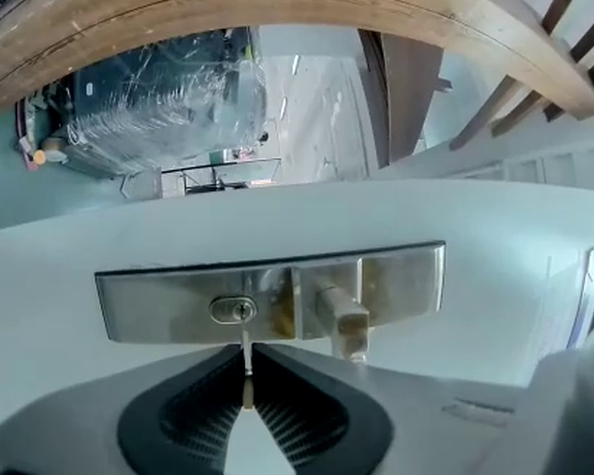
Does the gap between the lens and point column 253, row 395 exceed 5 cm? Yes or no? Yes
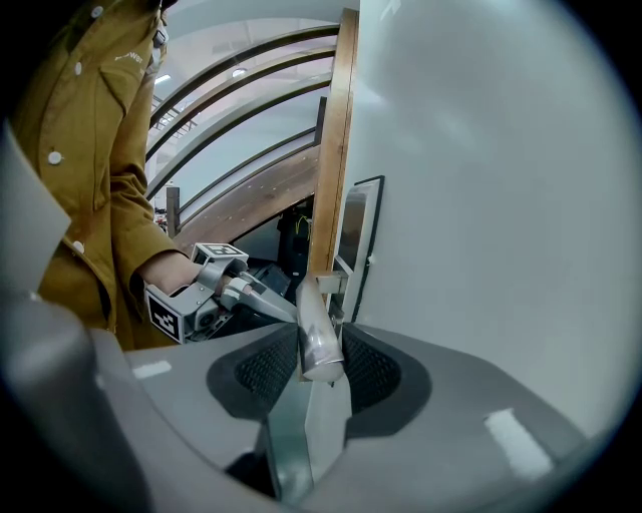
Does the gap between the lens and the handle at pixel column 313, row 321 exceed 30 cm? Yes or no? No
